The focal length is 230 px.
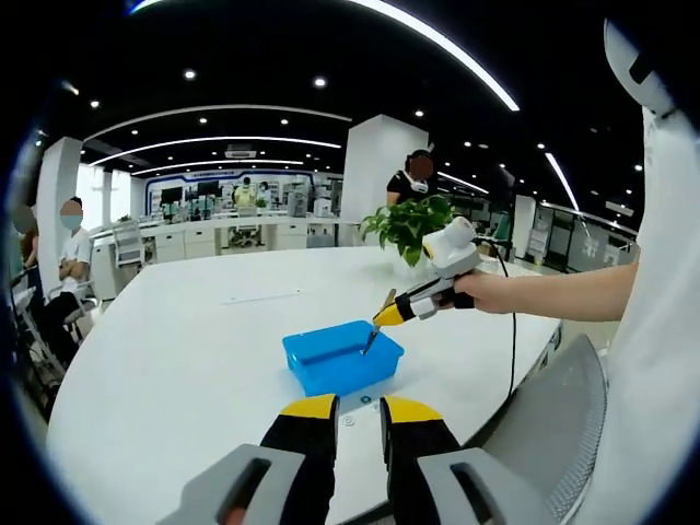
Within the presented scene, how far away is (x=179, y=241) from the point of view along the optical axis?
6.479ft

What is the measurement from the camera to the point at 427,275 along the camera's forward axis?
0.976m

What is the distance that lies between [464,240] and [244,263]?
0.897 metres

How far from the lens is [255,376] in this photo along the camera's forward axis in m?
0.329

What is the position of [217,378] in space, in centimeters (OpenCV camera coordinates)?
(-24.1, 15.7, 30.1)

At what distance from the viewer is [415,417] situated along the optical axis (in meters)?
0.081

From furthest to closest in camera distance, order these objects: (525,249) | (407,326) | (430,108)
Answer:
(525,249)
(430,108)
(407,326)

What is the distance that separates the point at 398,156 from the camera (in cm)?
305.0

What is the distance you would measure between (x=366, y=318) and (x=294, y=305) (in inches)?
7.65

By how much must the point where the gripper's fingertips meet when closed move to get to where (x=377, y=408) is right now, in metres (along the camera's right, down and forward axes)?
(0.018, 0.123, 0.185)

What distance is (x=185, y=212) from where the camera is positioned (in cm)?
406.0

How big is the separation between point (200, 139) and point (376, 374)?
17.534 feet

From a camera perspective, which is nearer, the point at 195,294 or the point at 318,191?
the point at 195,294

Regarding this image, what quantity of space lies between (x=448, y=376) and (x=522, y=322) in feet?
1.368

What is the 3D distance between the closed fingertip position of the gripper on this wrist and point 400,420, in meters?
0.038

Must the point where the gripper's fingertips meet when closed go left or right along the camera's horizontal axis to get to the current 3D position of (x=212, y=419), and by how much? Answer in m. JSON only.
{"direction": "left", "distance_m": 0.210}

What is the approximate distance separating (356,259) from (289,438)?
106.2 cm

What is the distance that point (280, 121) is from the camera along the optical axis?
3395 millimetres

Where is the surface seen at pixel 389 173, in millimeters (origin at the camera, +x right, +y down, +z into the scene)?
(392, -1609, 3086)

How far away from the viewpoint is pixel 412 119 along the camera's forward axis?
2.936m

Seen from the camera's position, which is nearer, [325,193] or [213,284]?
[213,284]

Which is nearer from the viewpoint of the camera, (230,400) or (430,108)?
(230,400)

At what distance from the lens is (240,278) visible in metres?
0.732

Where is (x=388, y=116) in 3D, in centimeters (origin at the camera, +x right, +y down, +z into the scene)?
(38.2, -248.4, 276.3)

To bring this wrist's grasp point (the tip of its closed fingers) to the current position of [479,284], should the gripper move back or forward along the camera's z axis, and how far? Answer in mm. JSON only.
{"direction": "forward", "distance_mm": 171}

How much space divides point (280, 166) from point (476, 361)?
610.5 centimetres

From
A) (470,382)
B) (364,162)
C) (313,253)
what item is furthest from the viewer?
(364,162)
